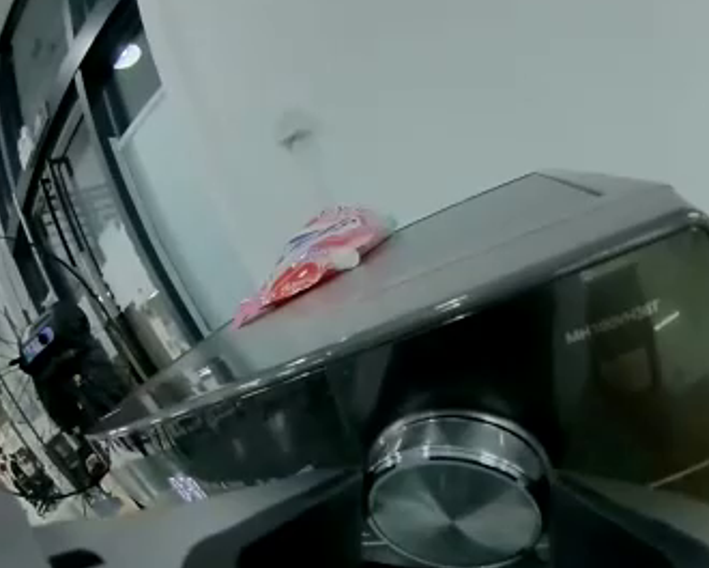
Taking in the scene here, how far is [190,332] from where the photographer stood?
6.157ft

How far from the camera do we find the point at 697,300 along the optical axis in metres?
0.057

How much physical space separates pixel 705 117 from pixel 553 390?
37.52 inches

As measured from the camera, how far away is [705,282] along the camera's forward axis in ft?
0.182

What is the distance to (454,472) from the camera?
0.072 m

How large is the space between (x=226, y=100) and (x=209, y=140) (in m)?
0.141

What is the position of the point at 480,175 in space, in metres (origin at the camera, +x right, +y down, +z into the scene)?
(0.297, -0.275, 0.746)

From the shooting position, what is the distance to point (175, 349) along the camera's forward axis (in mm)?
720

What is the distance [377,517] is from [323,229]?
389mm

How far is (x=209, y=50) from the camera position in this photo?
94.0cm

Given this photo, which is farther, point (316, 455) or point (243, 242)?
point (243, 242)

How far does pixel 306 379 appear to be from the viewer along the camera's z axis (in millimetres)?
107

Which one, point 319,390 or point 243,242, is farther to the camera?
point 243,242

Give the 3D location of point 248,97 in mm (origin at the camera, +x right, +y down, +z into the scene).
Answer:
(-334, -544, 938)

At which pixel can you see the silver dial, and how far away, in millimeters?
(454, 495), 74 millimeters

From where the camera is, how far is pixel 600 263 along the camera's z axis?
0.070m

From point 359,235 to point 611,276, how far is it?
33.1 centimetres

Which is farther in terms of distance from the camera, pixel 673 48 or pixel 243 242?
pixel 243 242
